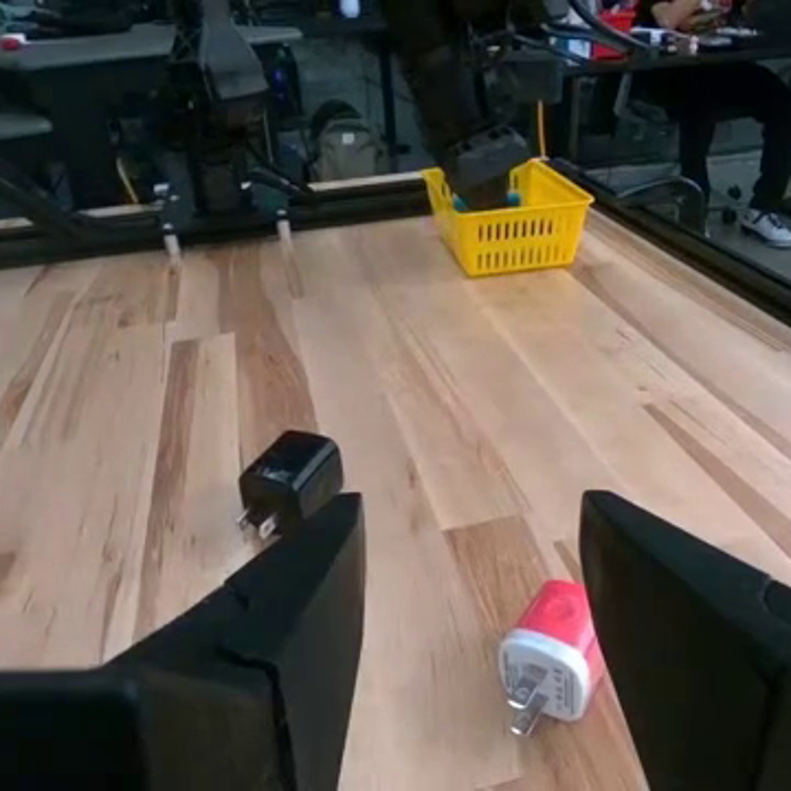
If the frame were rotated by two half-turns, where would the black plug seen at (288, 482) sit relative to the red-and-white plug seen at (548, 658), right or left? Left
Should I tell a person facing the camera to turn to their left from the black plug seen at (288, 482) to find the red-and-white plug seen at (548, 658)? Yes
